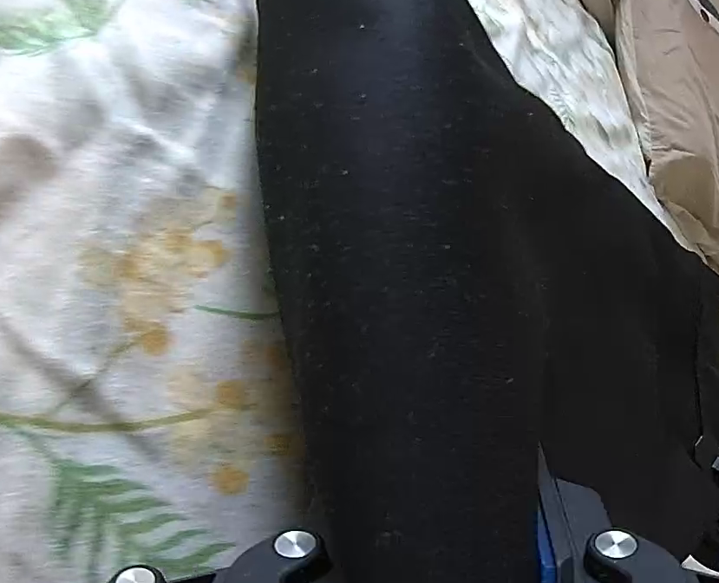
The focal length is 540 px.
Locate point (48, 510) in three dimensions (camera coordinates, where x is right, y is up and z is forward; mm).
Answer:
(-65, -42, 88)

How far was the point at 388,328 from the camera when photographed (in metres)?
0.098

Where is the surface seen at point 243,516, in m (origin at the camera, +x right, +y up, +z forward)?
(-0.030, -0.054, 0.121)

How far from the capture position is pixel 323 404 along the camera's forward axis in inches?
3.92

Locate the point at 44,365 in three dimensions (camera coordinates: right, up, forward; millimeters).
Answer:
(-67, -14, 97)

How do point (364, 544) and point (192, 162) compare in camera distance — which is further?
point (192, 162)

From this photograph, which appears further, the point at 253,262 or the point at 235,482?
the point at 253,262

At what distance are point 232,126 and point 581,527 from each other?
0.140m

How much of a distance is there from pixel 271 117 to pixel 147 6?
0.201 feet

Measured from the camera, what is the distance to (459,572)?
3.09 inches

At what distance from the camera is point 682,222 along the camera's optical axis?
2.168 feet

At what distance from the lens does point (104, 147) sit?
11.8 centimetres

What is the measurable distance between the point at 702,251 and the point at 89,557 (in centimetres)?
88.6

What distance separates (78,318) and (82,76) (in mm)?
62

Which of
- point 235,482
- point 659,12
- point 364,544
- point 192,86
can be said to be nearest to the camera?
point 364,544

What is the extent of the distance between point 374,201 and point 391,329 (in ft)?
0.086

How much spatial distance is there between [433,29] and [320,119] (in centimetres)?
4.7

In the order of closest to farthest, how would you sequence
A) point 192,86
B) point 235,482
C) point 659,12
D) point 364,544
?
point 364,544
point 235,482
point 192,86
point 659,12

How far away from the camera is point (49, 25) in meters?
0.111

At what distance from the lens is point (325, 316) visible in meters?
0.104

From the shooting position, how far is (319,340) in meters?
0.104

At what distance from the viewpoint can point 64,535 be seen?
89 millimetres

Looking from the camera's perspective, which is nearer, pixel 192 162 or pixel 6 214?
pixel 6 214
